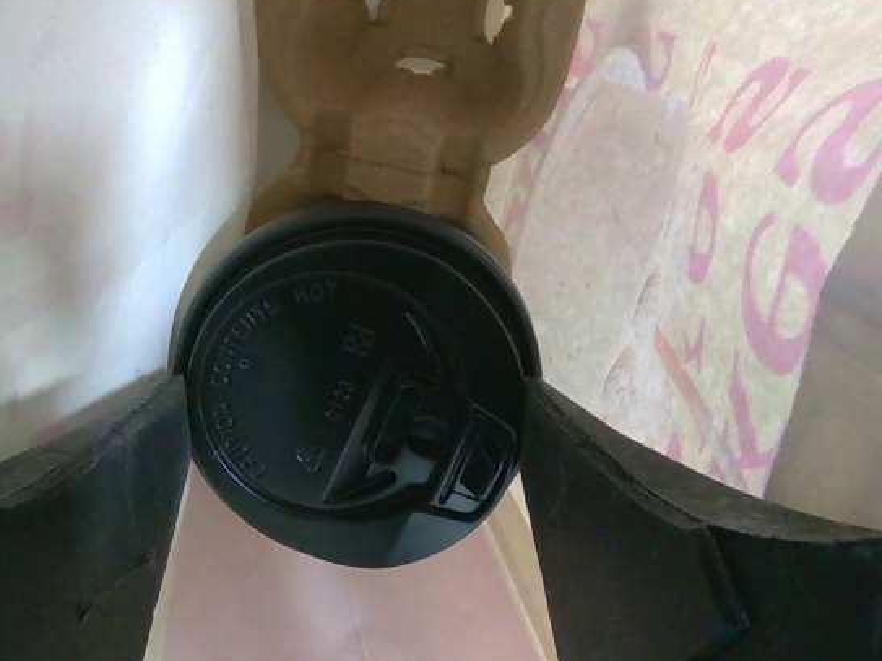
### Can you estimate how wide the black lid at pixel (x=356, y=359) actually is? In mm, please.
About 76 millimetres, judging by the image.

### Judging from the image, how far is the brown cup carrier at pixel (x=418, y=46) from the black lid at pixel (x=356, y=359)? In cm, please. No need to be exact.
Around 7 centimetres.

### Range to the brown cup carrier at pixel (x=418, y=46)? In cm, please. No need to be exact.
I'd say 15 centimetres.

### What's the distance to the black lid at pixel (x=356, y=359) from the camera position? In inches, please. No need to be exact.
The black lid at pixel (x=356, y=359) sits about 5 inches away.

